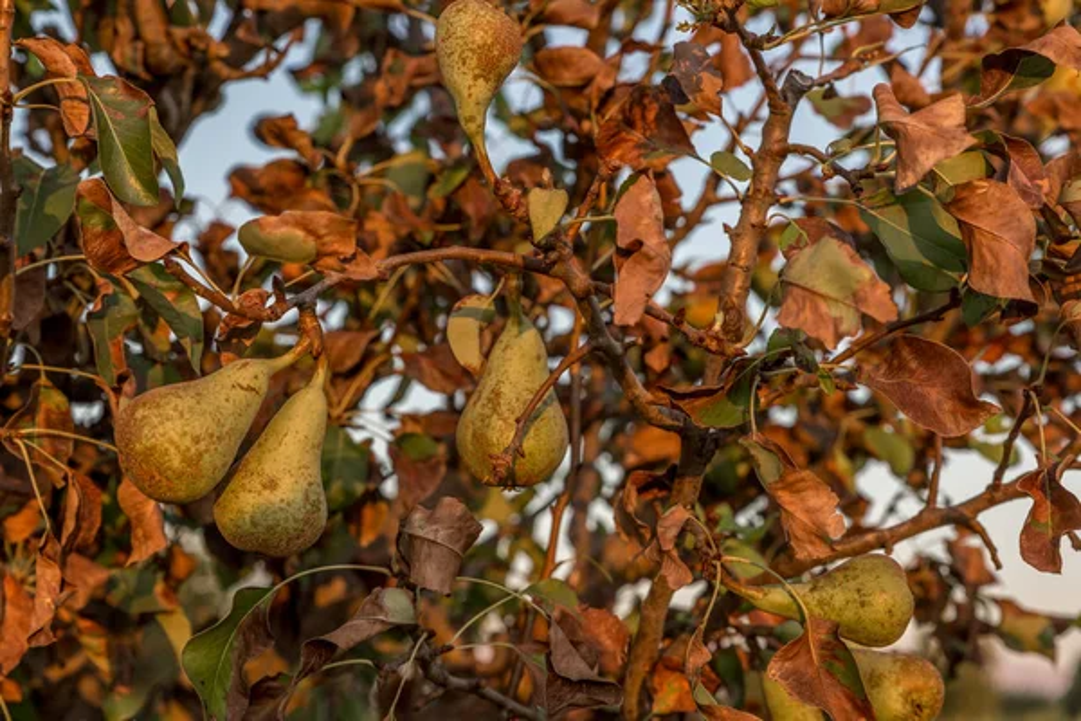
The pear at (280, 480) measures 4.9 centimetres across.
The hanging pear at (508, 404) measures 5.5 centimetres across.
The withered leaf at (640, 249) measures 2.7 centimetres across.
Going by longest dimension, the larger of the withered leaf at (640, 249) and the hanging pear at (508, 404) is the hanging pear.
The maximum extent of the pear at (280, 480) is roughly 11.0 centimetres.
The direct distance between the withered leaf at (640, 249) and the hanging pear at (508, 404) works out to 15.6 centimetres.
